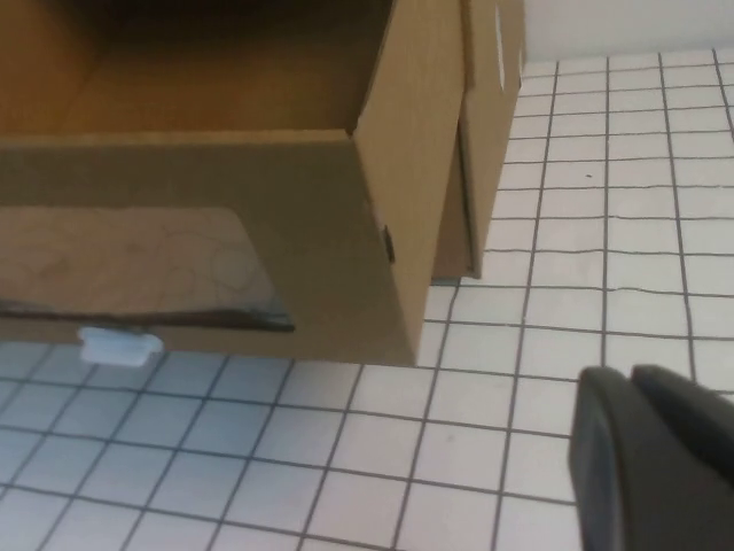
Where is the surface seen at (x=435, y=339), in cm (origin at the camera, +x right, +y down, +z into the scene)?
(5.0, 3.6, 44.9)

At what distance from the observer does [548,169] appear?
0.568 m

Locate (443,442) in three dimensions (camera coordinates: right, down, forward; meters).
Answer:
(0.048, 0.089, 0.389)

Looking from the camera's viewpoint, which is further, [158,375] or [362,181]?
[158,375]

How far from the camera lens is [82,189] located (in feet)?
0.789

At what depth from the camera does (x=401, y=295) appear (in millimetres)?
259

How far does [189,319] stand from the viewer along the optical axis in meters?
0.300

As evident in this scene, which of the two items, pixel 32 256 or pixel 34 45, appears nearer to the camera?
pixel 32 256

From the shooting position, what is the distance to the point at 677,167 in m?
0.535

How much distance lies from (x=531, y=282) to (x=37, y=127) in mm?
333

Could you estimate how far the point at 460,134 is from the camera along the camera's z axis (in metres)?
0.409

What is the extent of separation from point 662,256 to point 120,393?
37.2cm

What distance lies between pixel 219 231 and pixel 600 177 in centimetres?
39.1

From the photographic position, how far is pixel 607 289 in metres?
0.453

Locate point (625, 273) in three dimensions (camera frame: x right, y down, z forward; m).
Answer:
(0.177, -0.006, 0.461)

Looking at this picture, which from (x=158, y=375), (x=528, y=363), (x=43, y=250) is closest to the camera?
(x=43, y=250)

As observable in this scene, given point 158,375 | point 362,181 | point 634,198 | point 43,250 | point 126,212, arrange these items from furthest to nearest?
point 634,198
point 158,375
point 43,250
point 126,212
point 362,181

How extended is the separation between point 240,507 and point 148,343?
122 mm

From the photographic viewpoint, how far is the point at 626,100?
625mm

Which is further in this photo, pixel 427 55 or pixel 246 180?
pixel 427 55

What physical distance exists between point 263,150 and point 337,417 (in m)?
0.241

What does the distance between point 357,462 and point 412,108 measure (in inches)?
8.28

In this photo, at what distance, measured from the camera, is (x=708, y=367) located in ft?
1.287
